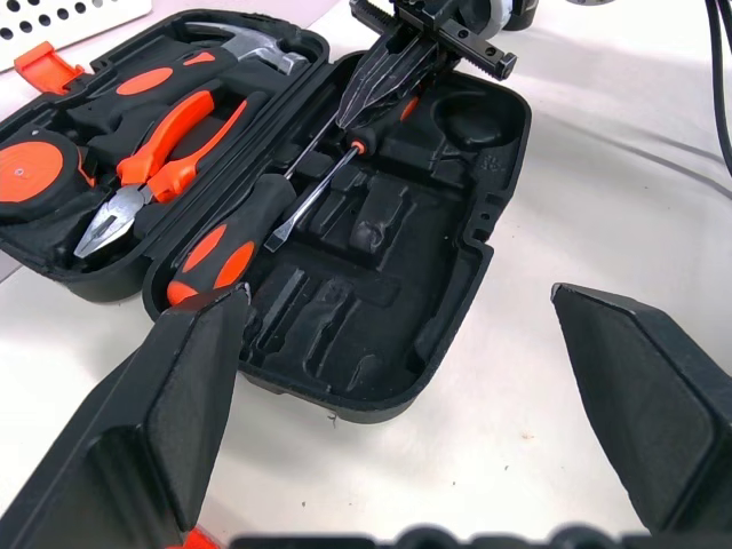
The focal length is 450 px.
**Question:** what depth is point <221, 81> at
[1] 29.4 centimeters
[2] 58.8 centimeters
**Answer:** [1]

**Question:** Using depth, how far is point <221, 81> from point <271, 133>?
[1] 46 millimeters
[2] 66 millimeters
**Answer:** [2]

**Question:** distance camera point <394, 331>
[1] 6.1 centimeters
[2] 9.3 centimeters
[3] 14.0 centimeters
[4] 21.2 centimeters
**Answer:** [4]

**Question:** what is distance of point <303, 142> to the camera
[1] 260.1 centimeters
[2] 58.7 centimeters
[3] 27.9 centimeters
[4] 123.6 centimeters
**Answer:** [3]

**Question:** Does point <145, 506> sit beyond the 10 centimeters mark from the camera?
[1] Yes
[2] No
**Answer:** [2]

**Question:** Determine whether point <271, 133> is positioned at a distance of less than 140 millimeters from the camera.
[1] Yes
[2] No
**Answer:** [2]

